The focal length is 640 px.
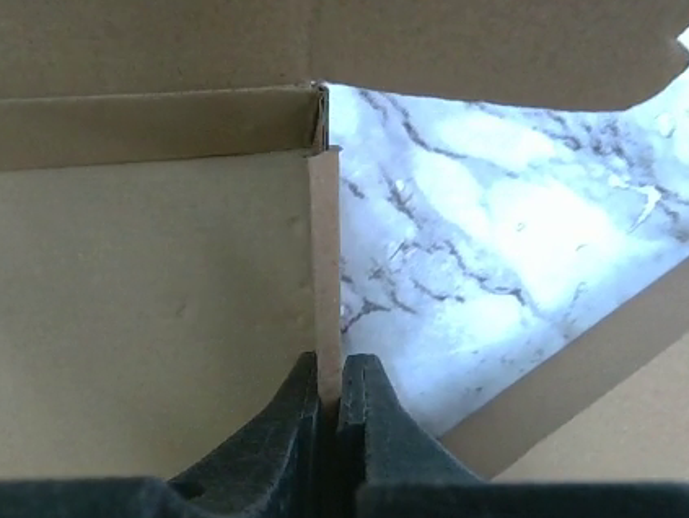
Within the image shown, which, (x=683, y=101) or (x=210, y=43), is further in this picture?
(x=683, y=101)

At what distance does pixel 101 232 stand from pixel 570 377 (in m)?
0.12

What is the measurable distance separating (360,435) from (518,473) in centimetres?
6.6

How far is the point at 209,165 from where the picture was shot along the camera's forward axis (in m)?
0.15

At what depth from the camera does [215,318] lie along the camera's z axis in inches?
6.24

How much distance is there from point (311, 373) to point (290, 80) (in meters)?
0.07

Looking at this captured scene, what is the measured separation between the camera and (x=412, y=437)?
9.2 centimetres

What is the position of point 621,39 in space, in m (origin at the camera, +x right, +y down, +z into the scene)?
(0.067, -0.053, 0.153)

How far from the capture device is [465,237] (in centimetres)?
16.6

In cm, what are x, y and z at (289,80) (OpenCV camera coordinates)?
(-1.3, -4.1, 14.9)

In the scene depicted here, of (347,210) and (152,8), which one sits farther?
(347,210)

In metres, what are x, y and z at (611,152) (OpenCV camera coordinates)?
(0.070, -0.028, 0.166)

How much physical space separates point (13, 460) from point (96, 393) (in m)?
0.03

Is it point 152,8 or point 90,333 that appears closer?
point 152,8

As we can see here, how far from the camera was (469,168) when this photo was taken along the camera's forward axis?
0.534 feet

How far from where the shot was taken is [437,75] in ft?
0.51

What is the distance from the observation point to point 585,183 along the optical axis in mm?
167

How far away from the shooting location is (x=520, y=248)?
0.550 ft

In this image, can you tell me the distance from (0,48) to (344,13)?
0.07 metres

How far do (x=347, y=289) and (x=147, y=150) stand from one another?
0.06m

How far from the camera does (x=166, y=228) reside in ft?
0.51
